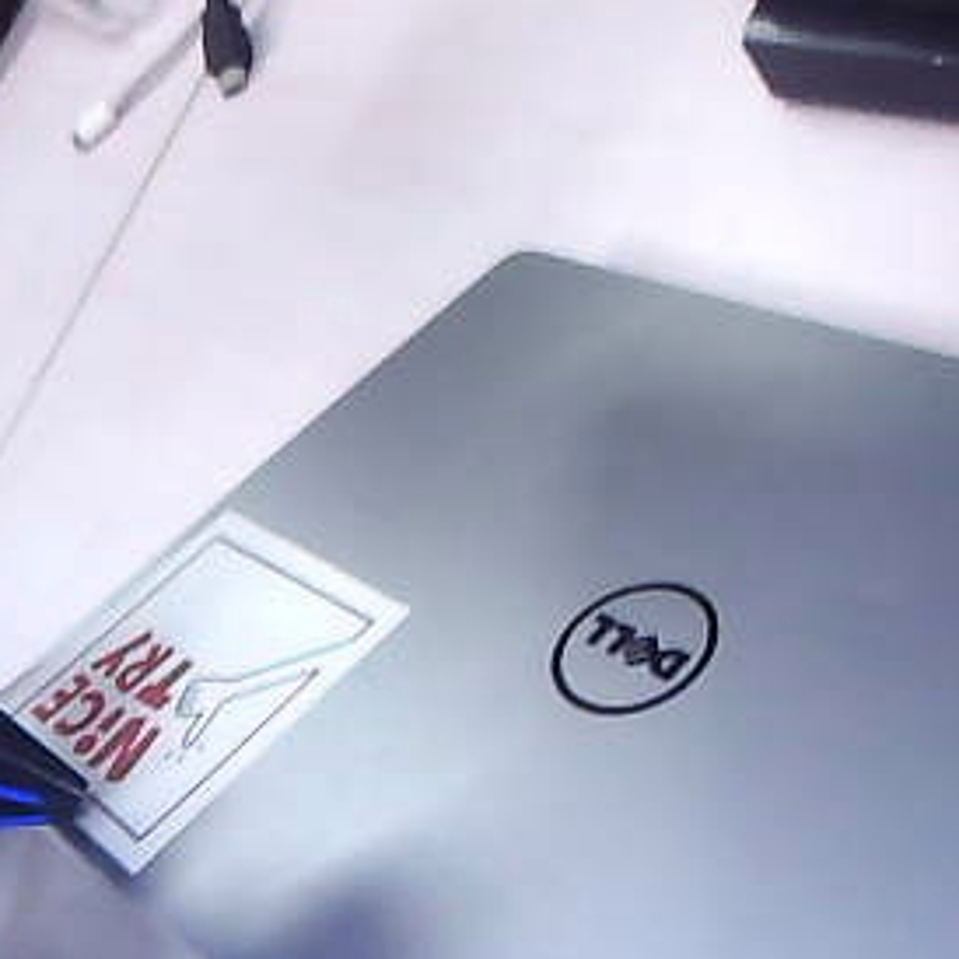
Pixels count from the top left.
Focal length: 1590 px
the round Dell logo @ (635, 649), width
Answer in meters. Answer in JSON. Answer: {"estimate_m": 0.040}
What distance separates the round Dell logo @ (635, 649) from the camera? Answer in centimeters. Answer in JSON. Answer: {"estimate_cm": 37.6}
